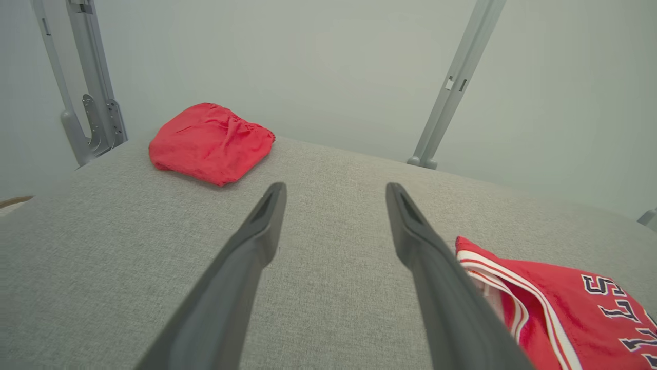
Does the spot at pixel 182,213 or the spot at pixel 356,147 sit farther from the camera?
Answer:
Of the spot at pixel 182,213 and the spot at pixel 356,147, the one sitting further away is the spot at pixel 356,147.
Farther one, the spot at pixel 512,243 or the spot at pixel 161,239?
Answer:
Between the spot at pixel 512,243 and the spot at pixel 161,239, the object deeper in the scene is the spot at pixel 512,243.
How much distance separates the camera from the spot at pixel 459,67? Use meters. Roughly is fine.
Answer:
The spot at pixel 459,67 lies at roughly 0.64m from the camera.
